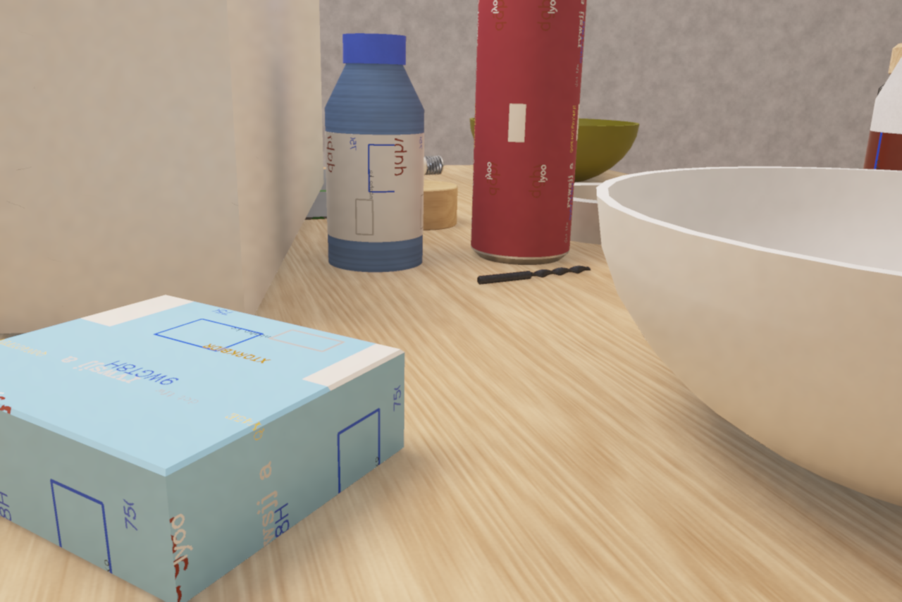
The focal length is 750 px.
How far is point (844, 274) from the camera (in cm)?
11.9
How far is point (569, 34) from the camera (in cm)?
35.4
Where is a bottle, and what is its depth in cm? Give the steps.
Location: (374, 158)
Endpoints: (374, 34), (374, 271)
Apparent size = 271 - 34 = 237 px
True size: about 10.9 cm
Distance = focal length * true size / apparent size = 750 * 10.9 / 237 = 34.5 cm
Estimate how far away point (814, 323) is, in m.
0.126
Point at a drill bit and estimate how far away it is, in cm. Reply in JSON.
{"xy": [528, 274], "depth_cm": 35.3}
